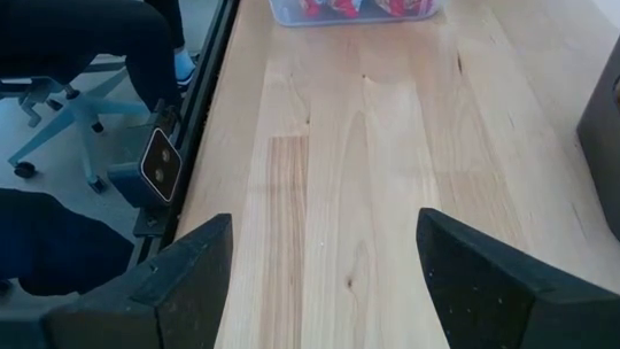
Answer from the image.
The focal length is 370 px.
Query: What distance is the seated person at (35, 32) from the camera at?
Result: 82.8 centimeters.
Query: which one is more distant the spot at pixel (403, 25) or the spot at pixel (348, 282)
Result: The spot at pixel (403, 25).
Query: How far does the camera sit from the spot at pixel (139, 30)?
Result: 92.0 centimeters.
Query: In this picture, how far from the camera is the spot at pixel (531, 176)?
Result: 27.1 centimeters.
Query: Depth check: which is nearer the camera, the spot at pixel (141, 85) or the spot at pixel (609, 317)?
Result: The spot at pixel (609, 317).
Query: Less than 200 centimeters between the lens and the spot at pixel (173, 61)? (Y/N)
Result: Y.
